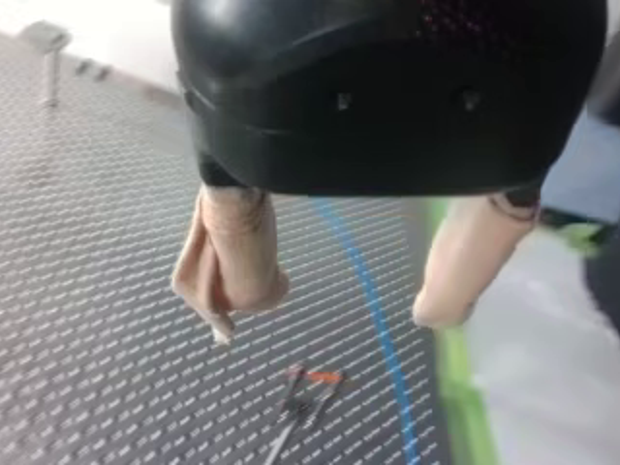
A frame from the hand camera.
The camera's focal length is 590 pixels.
**Question:** Which is further into the scene, the spot at pixel (x=88, y=84) or the spot at pixel (x=88, y=266)?
1: the spot at pixel (x=88, y=266) 2: the spot at pixel (x=88, y=84)
**Answer:** 2: the spot at pixel (x=88, y=84)

**Question:** Could you estimate how far the spot at pixel (x=136, y=62) is from the camera?
1: 141.4 cm 2: 97.9 cm 3: 67.8 cm
**Answer:** 2: 97.9 cm

**Question:** Is the spot at pixel (x=132, y=367) further back in the scene than the spot at pixel (x=460, y=411)?
1: Yes 2: No
**Answer:** 2: No

**Question:** In three-dimensional space, how far apart are the spot at pixel (x=268, y=440) and the spot at pixel (x=88, y=84)?
1: 106.3 cm 2: 20.0 cm 3: 34.9 cm 4: 60.9 cm
**Answer:** 4: 60.9 cm

**Question:** what is distance of the spot at pixel (x=268, y=440) to the camera
1: 24.4 cm 2: 109.0 cm 3: 51.5 cm 4: 11.5 cm
**Answer:** 3: 51.5 cm

**Question:** How much distance separates the camera from the spot at pixel (x=111, y=295)?
1: 35.9 cm 2: 58.3 cm 3: 94.8 cm
**Answer:** 2: 58.3 cm

